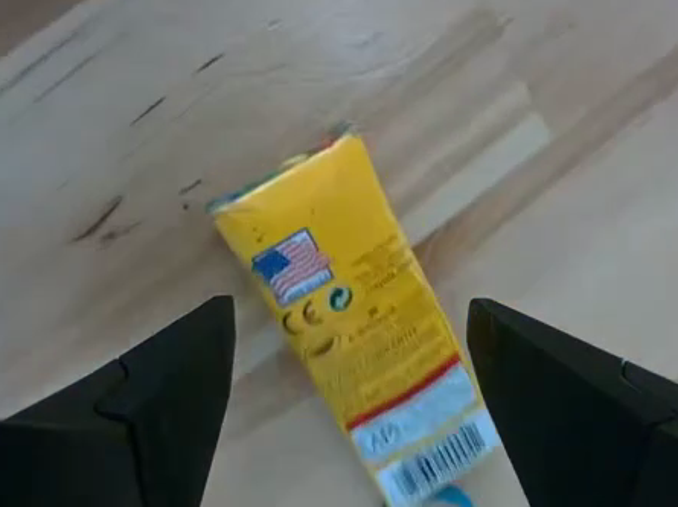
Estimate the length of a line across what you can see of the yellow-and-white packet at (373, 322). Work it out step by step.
Physical size ≈ 3.4 cm
Opposite edges: (302, 361), (432, 291)
Apparent size = √((432 - 302)² + (361 - 291)²) = 148 px
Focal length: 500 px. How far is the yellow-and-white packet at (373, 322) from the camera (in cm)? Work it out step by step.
Distance = focal length · physical size / apparent size = 500 · 3.4 / 148 = 11.5 cm
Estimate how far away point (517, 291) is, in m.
0.14
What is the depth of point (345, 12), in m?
0.11
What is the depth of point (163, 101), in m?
0.10
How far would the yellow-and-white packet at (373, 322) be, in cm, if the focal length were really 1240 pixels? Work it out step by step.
Distance = focal length · physical size / apparent size = 1240 · 3.4 / 148 = 28.5 cm
